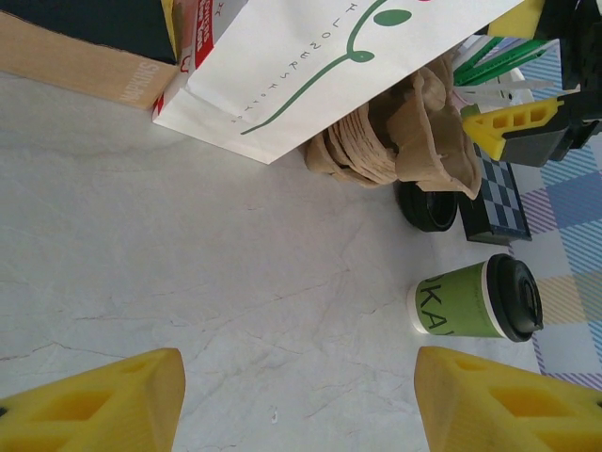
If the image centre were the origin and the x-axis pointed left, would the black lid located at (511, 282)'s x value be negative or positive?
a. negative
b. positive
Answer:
a
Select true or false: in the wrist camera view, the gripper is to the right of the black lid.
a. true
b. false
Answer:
b
